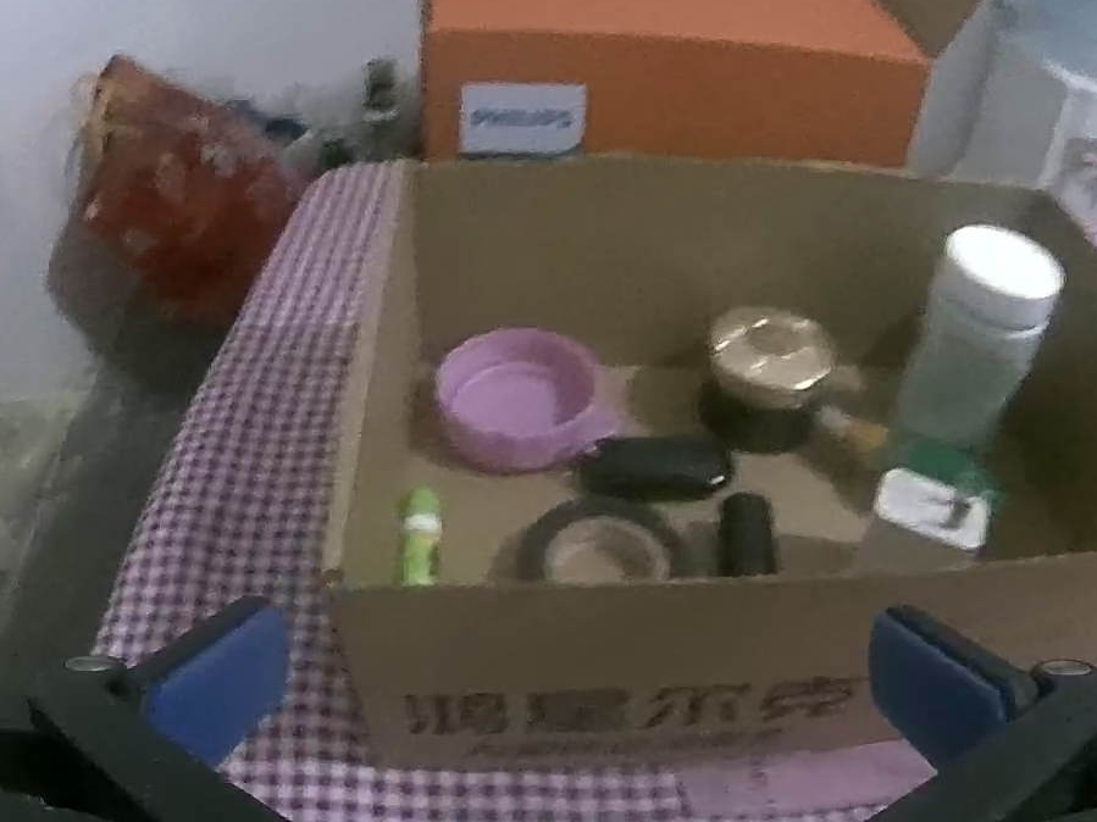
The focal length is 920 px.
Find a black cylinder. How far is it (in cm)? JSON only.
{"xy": [748, 538], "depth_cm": 34.6}
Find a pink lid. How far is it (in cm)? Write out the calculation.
Position in the image: (515, 396)
Edges: (439, 425), (602, 374)
Size in pixels = sqrt((602 - 439)^2 + (425 - 374)^2) = 171 px
True size: about 7.6 cm
Distance = focal length * true size / size in pixels = 920 * 7.6 / 171 = 40.9 cm
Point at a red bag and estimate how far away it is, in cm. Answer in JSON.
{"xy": [162, 178], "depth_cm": 94.0}
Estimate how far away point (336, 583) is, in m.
0.21
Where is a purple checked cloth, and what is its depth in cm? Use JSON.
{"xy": [233, 445], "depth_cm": 39.5}
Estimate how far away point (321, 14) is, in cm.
134.7
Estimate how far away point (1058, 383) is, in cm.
38.8
